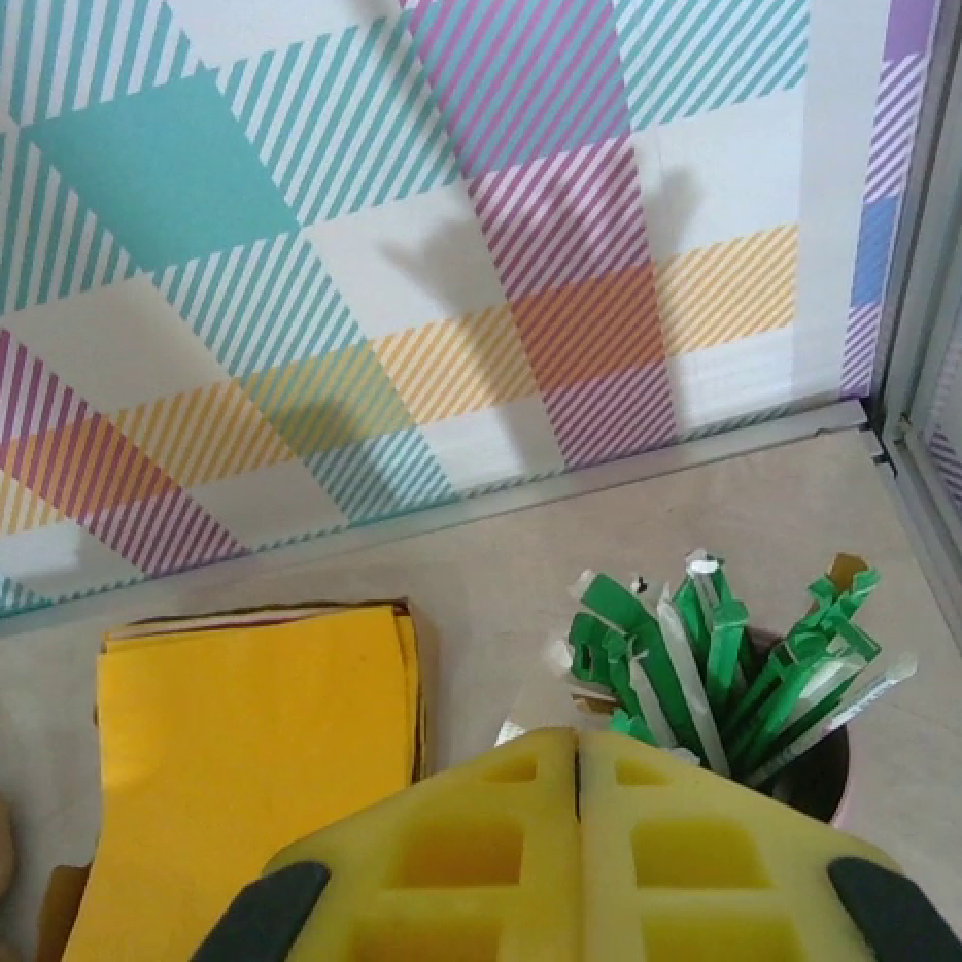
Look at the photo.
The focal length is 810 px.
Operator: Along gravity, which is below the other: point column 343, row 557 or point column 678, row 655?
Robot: point column 343, row 557
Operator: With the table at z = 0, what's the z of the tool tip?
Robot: around 41.1 centimetres
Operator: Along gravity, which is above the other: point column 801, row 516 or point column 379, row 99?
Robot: point column 379, row 99
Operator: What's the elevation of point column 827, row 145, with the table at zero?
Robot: around 21.6 centimetres
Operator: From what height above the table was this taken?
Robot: around 50.6 centimetres
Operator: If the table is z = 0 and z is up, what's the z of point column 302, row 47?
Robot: around 34.2 centimetres
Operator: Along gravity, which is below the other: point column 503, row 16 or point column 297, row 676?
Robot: point column 297, row 676
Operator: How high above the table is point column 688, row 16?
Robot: around 30.6 centimetres
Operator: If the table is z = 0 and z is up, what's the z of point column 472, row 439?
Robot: around 5.2 centimetres
